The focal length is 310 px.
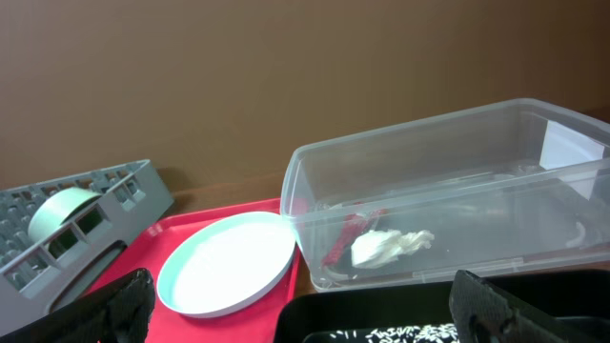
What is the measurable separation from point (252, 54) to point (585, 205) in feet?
1.642

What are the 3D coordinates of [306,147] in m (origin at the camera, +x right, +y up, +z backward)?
(0.006, 0.032, -0.432)

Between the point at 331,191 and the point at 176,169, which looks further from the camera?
the point at 176,169

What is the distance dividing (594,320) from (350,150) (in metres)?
0.289

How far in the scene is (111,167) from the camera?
25.52 inches

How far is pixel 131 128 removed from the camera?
25.27 inches

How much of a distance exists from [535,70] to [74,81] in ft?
2.800

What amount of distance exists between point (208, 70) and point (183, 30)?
76mm

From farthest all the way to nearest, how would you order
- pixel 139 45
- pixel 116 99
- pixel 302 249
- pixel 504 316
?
pixel 116 99 → pixel 139 45 → pixel 302 249 → pixel 504 316

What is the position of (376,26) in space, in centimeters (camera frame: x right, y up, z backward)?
(12.3, 24.0, -51.1)

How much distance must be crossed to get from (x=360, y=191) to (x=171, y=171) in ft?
1.420

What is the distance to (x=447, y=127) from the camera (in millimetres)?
411

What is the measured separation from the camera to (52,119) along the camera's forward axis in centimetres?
65.3

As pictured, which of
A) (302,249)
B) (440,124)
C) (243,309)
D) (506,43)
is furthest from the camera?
(506,43)

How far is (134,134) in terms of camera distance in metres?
0.648

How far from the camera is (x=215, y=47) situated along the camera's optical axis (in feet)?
1.814

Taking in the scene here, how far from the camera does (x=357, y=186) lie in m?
0.463

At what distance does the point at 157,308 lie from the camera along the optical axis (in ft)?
1.222

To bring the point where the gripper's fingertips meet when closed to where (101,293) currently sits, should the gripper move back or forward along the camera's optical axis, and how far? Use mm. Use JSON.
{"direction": "back", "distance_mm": 22}

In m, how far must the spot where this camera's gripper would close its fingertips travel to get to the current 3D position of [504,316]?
0.053

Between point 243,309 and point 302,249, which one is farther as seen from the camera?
point 243,309

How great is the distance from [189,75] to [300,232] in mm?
427

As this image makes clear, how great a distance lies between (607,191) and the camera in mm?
254

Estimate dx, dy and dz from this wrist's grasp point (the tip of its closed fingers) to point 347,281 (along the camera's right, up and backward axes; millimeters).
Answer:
(47, -81, -228)

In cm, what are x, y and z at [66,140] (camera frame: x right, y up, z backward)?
(-51.8, 6.6, -67.2)

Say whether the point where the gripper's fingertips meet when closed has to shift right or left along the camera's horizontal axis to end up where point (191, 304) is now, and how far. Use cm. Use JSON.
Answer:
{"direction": "left", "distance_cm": 12.9}

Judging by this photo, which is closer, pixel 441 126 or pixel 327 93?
pixel 441 126
